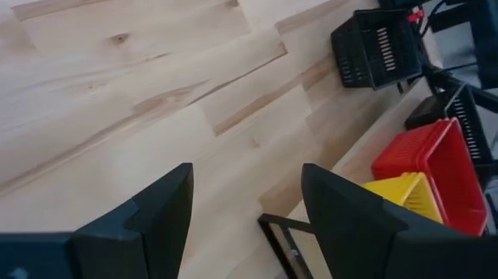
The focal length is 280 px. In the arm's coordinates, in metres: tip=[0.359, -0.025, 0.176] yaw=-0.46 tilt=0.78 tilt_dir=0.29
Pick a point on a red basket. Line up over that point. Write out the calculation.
Red basket: pixel (427, 149)
Where the gripper would land: (120, 172)
Gap right in the image ~ 0.302 m
Gap up in the image ~ 0.022 m
Image right, in the arm's axes = (cos(yaw), sin(yaw)) = (cos(-0.46), sin(-0.46)) = (0.896, -0.444)
Image up, in the arm's axes = (-sin(yaw), cos(yaw)) = (0.444, 0.896)
Move = gap right * image right + gap up * image up = 0.302 * (0.896, -0.444) + 0.022 * (0.444, 0.896) = (0.280, -0.114) m
New position = tip + move = (0.359, -0.025) + (0.280, -0.114) = (0.639, -0.139) m
Distance to move = sqrt(0.280**2 + (-0.114)**2) = 0.302 m
Lined up already (within 0.02 m)? 0.302 >= 0.02, so no
